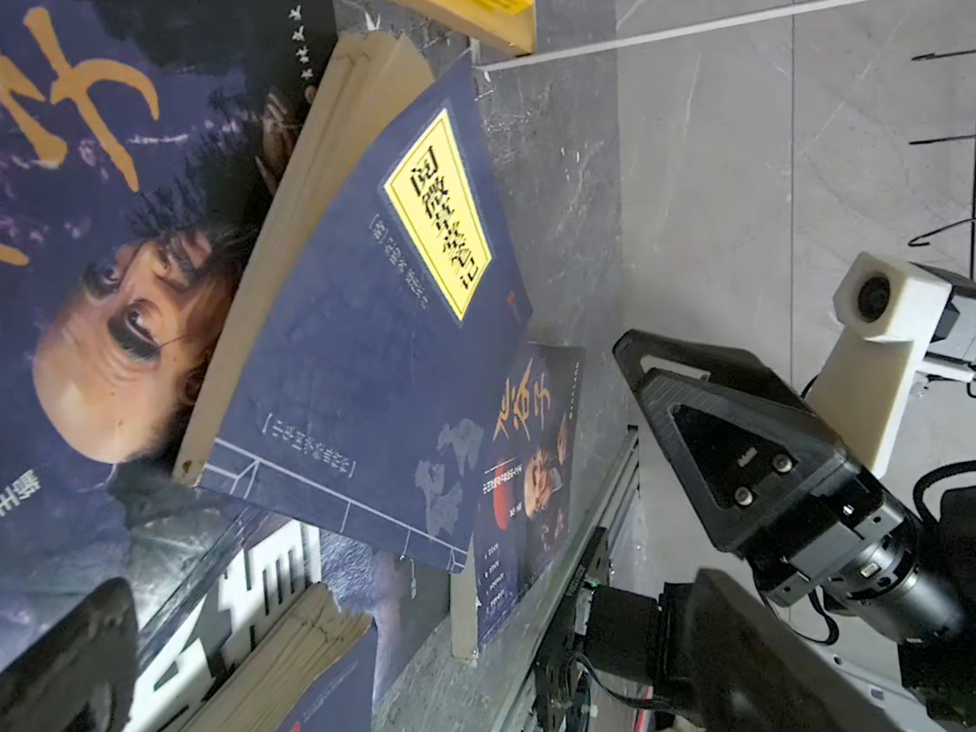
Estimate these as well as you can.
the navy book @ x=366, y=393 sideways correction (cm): 1.6 left
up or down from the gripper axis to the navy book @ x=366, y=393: down
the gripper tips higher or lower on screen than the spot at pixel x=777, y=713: higher
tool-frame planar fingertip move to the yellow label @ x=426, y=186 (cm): 0.3 right, then 2.6 up
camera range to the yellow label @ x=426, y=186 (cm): 19.5
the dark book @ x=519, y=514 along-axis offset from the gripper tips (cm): 20.6
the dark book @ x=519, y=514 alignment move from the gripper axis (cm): 6.5 right, then 20.0 down
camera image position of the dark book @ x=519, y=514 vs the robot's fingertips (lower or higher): higher
